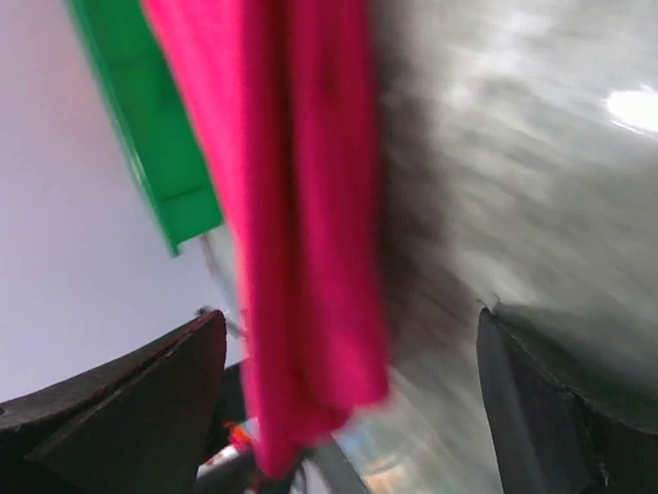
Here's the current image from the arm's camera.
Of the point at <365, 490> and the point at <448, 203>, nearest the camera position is the point at <448, 203>.
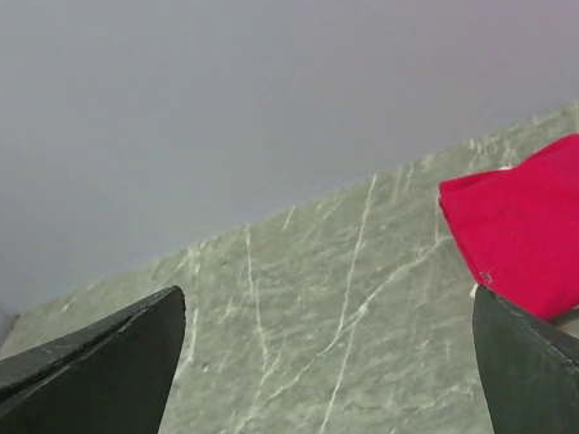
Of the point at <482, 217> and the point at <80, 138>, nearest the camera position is the point at <482, 217>.
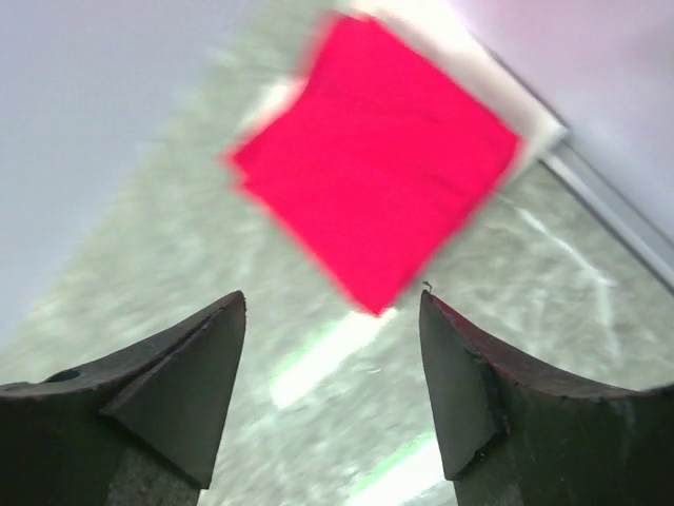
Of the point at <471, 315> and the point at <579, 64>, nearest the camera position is the point at <579, 64>.
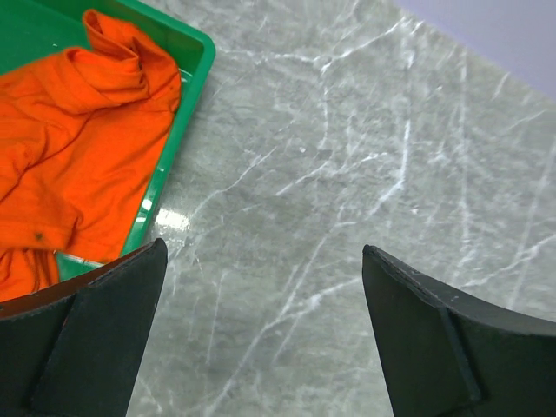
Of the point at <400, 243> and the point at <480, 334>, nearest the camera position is the point at <480, 334>.
